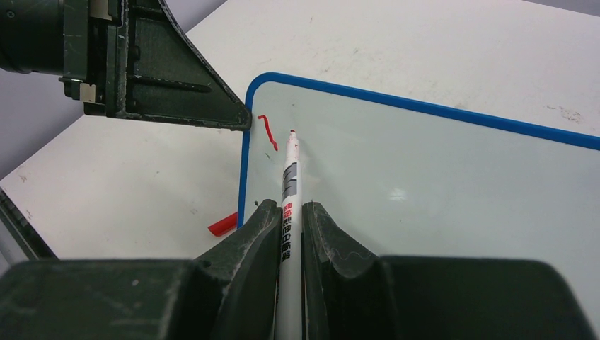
Q1. I want to know how far the surface at 280,90 is from the camera. Round it. Answer in a sentence.
A1. The camera's distance to the surface at 280,90 comes out to 20 cm.

Q2. what is distance of the surface at 303,53 to the camera
Round it. Answer in a sentence.
A2. The surface at 303,53 appears at a camera distance of 49 cm.

Q3. Which one is farther, camera-wise: the surface at 269,59 or the surface at 381,198? Answer in a sentence.
A3. Measured from the camera, the farther of the surface at 269,59 and the surface at 381,198 is the surface at 269,59.

Q4. From where this photo was taken, how far away is the surface at 371,302? Round it. Answer in a sentence.
A4. The surface at 371,302 appears at a camera distance of 3 cm.

